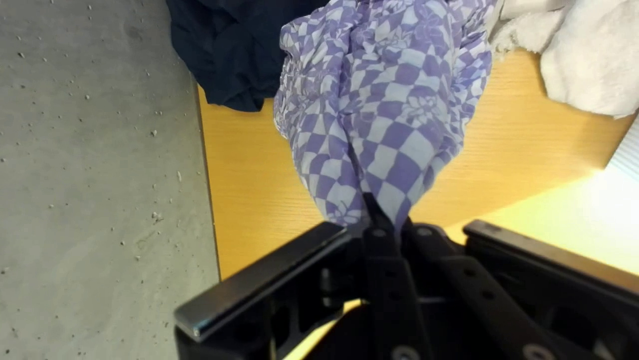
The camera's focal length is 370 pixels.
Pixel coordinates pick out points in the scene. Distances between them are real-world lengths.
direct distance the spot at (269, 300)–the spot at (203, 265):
50.5 cm.
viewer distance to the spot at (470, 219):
49.9 cm.
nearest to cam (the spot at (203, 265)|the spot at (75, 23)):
The spot at (75, 23).
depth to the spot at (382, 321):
7.6 cm.
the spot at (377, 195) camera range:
15.1 cm.
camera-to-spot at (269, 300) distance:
9.4 cm.
